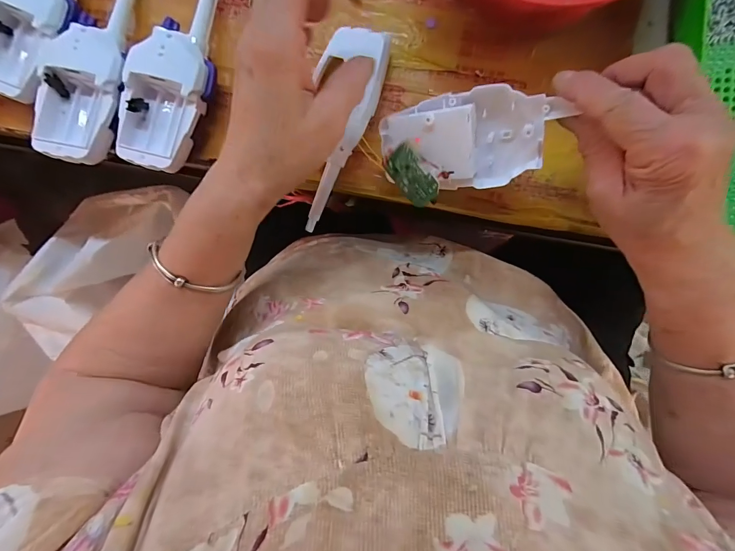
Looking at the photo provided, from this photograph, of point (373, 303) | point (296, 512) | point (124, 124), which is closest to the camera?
point (296, 512)

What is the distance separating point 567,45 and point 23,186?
1.405 metres

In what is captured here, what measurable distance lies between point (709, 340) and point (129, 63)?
45.6cm

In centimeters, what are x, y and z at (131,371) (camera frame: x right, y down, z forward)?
(-17.2, 7.0, 26.5)

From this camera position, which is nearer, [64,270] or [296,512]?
[296,512]

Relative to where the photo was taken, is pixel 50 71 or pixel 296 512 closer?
pixel 296 512

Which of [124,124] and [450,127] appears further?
[124,124]

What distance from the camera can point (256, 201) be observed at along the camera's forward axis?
21.7cm

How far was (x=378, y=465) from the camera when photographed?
0.518 ft

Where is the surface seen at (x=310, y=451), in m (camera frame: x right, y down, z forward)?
(-0.025, 0.077, 0.158)

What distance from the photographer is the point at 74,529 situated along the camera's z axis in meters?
0.141

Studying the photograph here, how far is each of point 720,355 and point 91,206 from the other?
0.691 m

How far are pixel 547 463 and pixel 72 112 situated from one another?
0.428 m

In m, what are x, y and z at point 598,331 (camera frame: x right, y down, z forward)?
(0.313, 0.076, 0.477)

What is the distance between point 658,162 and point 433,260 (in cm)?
18.1

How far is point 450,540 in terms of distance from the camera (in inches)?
5.60

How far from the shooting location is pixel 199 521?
0.456ft

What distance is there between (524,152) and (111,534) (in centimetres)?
29.6

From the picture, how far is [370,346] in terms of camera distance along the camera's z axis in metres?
0.208

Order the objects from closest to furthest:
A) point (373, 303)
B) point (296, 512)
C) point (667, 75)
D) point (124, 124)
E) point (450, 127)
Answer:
point (296, 512)
point (667, 75)
point (450, 127)
point (373, 303)
point (124, 124)

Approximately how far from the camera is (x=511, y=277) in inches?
12.01

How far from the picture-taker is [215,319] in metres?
0.287

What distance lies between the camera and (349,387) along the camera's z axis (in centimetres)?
17.7
